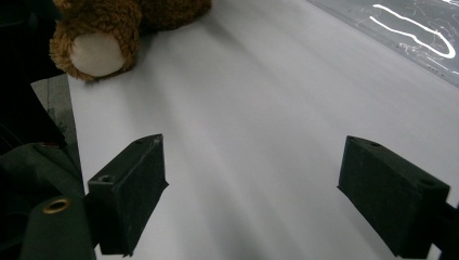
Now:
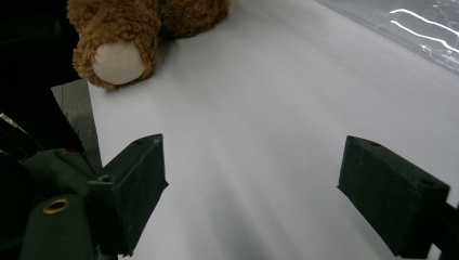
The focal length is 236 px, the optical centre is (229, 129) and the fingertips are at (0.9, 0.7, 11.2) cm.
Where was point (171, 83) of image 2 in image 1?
[155, 77]
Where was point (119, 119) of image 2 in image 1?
[99, 111]
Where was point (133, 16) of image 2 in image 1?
[112, 7]
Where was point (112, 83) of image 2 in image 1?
[91, 75]
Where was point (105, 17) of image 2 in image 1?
[82, 7]
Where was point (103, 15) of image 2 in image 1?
[80, 5]
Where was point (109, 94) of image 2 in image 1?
[89, 86]
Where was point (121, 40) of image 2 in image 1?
[99, 31]
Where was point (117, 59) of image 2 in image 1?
[95, 50]
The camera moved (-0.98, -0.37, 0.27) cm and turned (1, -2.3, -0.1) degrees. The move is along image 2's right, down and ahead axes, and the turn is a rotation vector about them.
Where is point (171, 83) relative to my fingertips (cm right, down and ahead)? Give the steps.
In image 1: (155, 77)
Lens distortion: small
Without the rotation = (155, 77) rotated by (-1, 2.3, 0.1) degrees = (166, 82)
Disparity in x = 166 − 171 = -5 px, too small to triangulate
Depth ≈ 24.5 cm
Right of the camera = (x − centre x) × depth ÷ focal length = (171 − 229) × 24.5 ÷ 236 = -6.0 cm
Down from the camera = (y − centre y) × depth ÷ focal length = (83 − 129) × 24.5 ÷ 236 = -4.8 cm
From the fingertips = (right, down, depth) − fingertips = (-6.0, -4.8, 24.5) − (0.9, 0.7, 11.2) = (-6.9, -5.5, 13.3) cm
If I closed now, would that point be between the fingertips? no
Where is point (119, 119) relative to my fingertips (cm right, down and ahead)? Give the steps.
In image 1: (99, 111)
Lens distortion: small
Without the rotation = (99, 111) rotated by (-1, 2.3, 0.1) degrees = (111, 115)
Disparity in x = 111 − 119 = -8 px, too small to triangulate
Depth ≈ 22.5 cm
Right of the camera = (x − centre x) × depth ÷ focal length = (119 − 229) × 22.5 ÷ 236 = -10.5 cm
Down from the camera = (y − centre y) × depth ÷ focal length = (119 − 129) × 22.5 ÷ 236 = -1.0 cm
From the fingertips = (right, down, depth) − fingertips = (-10.5, -1.0, 22.5) − (0.9, 0.7, 11.2) = (-11.4, -1.7, 11.3) cm
If I closed now, would that point be between the fingertips? no
